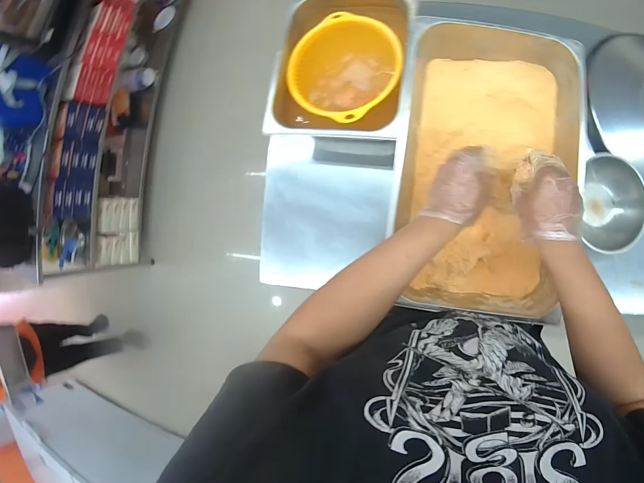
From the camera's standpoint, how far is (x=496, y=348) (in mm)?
335

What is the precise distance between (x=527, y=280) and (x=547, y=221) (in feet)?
0.918

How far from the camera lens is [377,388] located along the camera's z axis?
0.933 feet

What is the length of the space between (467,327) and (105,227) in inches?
73.36

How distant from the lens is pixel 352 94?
639 millimetres

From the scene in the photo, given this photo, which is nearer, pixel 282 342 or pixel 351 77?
pixel 282 342

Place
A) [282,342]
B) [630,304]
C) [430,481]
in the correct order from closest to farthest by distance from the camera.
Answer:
[430,481] < [282,342] < [630,304]

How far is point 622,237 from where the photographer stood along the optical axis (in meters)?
0.513

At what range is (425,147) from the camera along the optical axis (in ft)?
2.164

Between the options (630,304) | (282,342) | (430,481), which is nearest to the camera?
(430,481)

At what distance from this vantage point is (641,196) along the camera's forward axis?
0.486 metres

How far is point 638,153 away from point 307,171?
73.4cm

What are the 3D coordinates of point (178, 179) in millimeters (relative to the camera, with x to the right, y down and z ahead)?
(-858, -357, 1940)

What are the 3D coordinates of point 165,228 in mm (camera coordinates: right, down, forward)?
(-944, -77, 1968)

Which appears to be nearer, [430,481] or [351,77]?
[430,481]

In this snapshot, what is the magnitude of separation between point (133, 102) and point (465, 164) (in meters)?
2.114

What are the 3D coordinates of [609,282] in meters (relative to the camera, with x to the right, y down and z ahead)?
(0.617, 0.091, 0.572)

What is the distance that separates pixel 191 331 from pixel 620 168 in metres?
2.215

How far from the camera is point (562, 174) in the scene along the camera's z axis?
1.231 ft

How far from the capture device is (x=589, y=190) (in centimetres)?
57.8

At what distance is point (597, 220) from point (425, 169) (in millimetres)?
400

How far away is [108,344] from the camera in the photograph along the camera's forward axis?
221.0 cm
